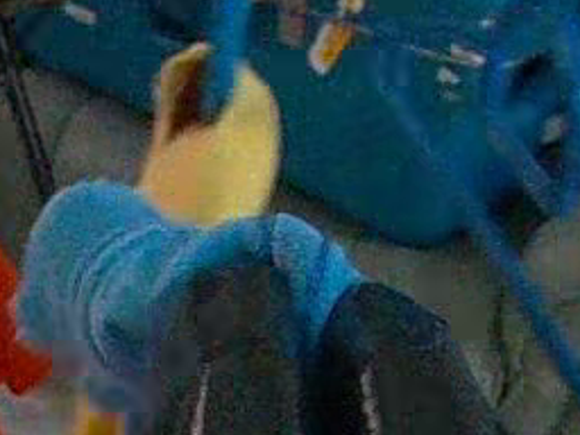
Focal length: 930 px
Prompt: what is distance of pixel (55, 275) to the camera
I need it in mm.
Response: 123 millimeters.

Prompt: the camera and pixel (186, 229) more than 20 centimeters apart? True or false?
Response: False.

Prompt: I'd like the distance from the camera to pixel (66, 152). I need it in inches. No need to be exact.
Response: 37 inches.

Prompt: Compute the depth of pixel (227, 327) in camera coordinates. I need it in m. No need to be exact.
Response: 0.08 meters.

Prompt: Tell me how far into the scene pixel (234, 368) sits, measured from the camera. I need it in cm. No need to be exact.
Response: 7 centimeters.

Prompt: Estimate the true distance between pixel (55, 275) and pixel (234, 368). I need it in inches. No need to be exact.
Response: 2 inches.

